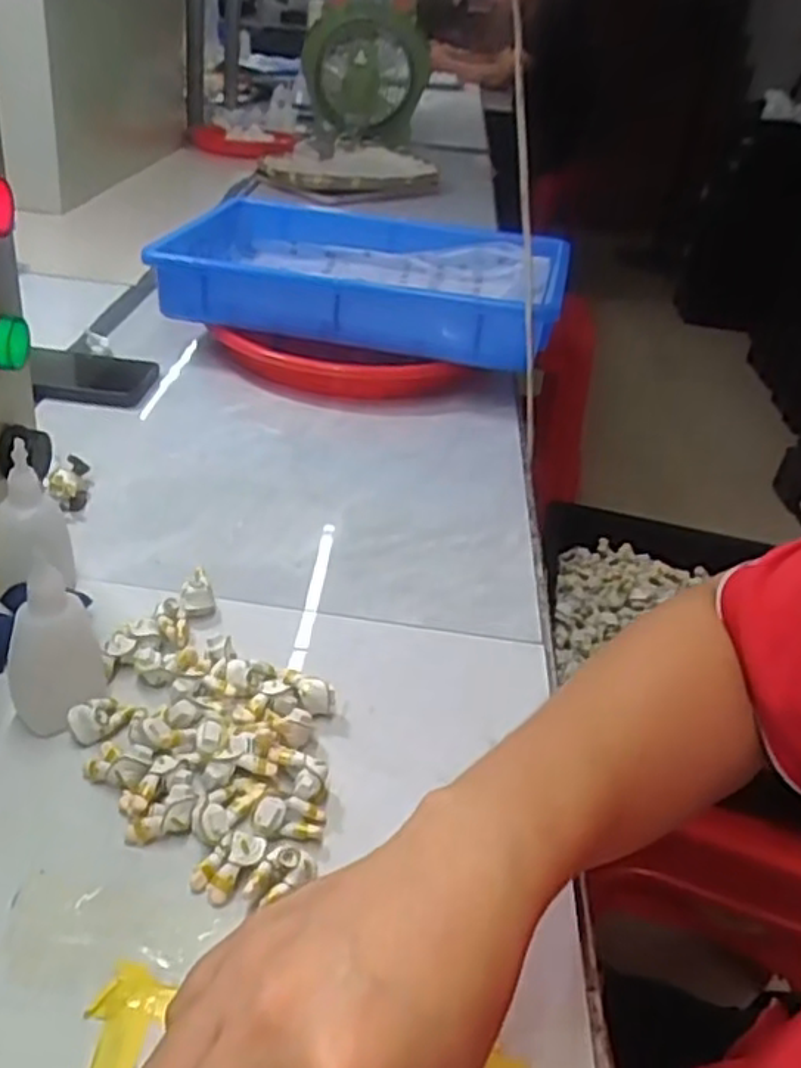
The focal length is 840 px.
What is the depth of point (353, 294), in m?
0.784
